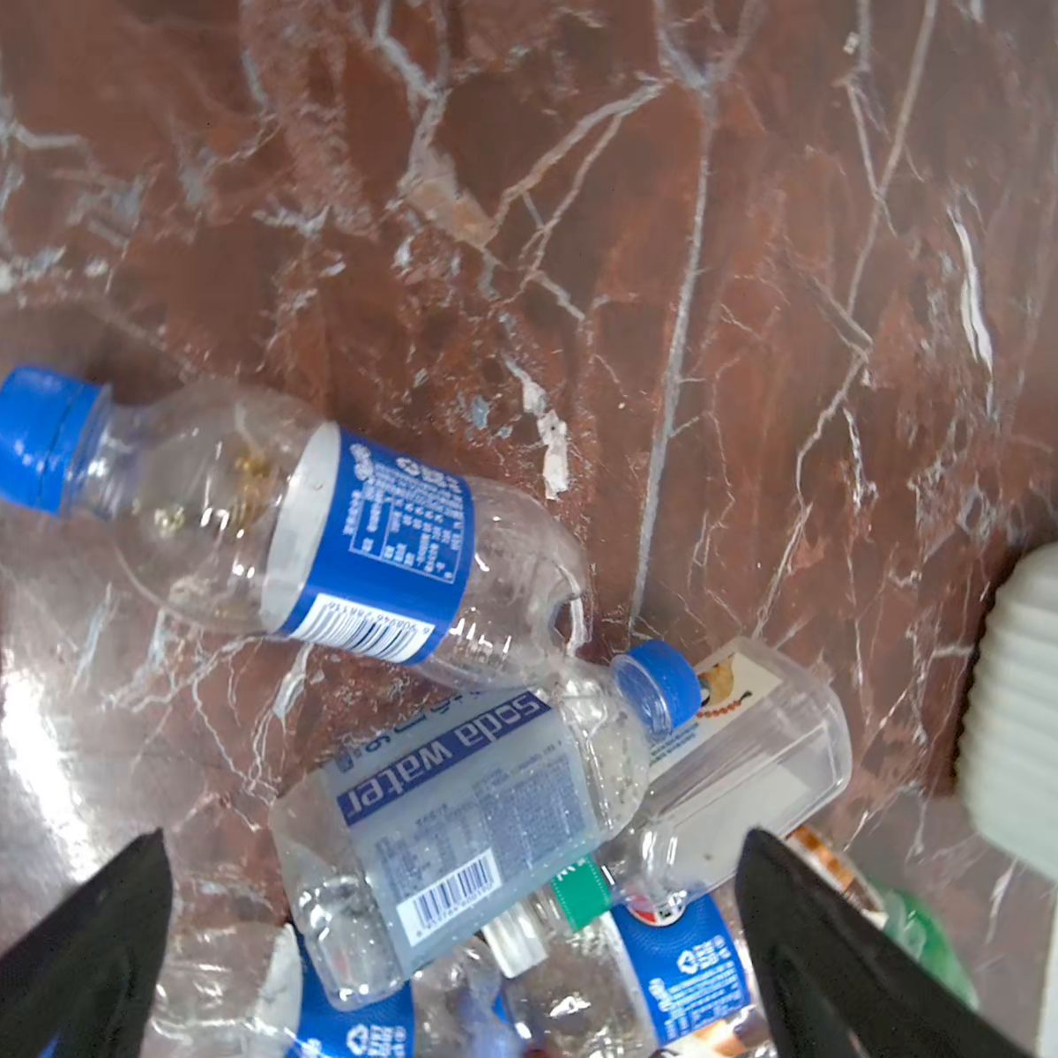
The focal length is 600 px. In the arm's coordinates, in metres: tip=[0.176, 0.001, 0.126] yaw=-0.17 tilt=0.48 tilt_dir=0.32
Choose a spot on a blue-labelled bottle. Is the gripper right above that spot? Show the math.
Blue-labelled bottle: at (290, 531)
Going straight down, the gripper lands at: (291, 600)
Error right in the image ≈ -0.008 m
Error up in the image ≈ 0.037 m
Image right, in the arm's axes = (cos(yaw), sin(yaw)) = (cos(-0.17), sin(-0.17)) = (0.986, -0.169)
Image up, in the arm's axes = (-sin(yaw), cos(yaw)) = (0.169, 0.986)
Move = error right × image right + error up × image up = -0.008 × (0.986, -0.169) + 0.037 × (0.169, 0.986) = (-0.002, 0.038) m
Target = tip + move = (0.176, 0.001) + (-0.002, 0.038) = (0.174, 0.039) m
Distance to move = √((-0.002)² + 0.038²) = 0.038 m
Lined up (within 0.02 m)? 0.038 ≥ 0.02, so no
